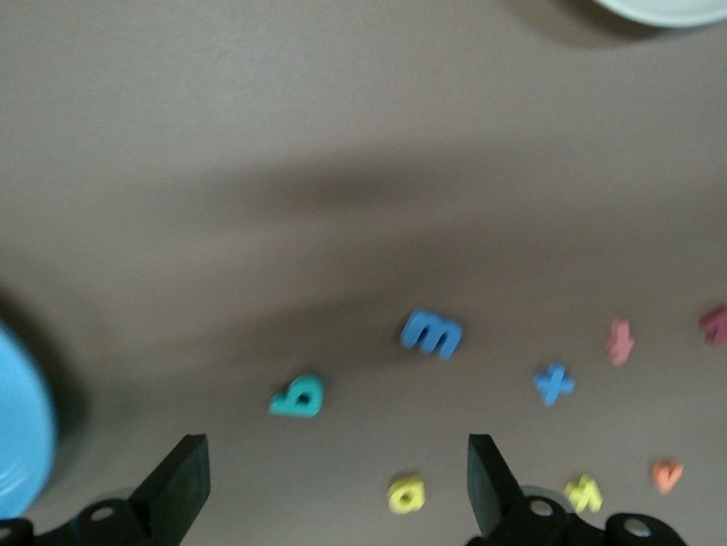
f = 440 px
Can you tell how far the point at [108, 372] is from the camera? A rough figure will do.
That's 27 cm.

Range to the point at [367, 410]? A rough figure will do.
Maybe 31 cm.

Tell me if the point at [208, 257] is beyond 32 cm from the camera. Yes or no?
No.

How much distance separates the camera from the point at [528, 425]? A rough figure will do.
Its depth is about 33 cm.

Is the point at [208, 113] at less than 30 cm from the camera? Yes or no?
Yes.

